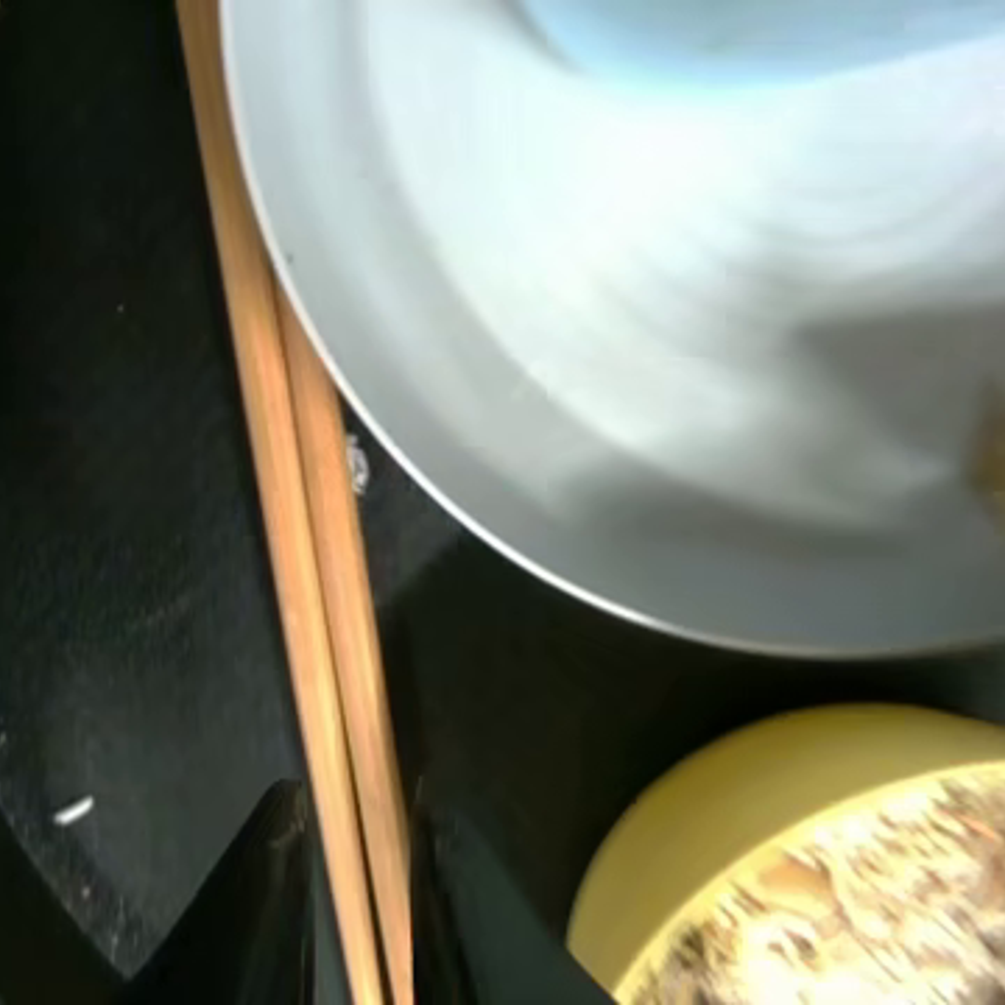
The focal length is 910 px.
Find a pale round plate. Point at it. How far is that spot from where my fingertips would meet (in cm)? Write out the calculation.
Where the fingertips would meet: pixel (361, 824), depth ≈ 9.5 cm
Pale round plate: pixel (668, 305), depth ≈ 14.8 cm
Forward = object depth - fingertip depth = 14.8 - 9.5 = 5.3 cm
Right of the fingertips ≈ 5.0 cm
Down from the fingertips ≈ -6.6 cm
Straight-line distance = √(forward² + right² + down²) = √(5.3² + 5.0² + (-6.6)²) = 9.8 cm
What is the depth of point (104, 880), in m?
0.168
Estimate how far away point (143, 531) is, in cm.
15.5
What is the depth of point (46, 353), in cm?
14.8
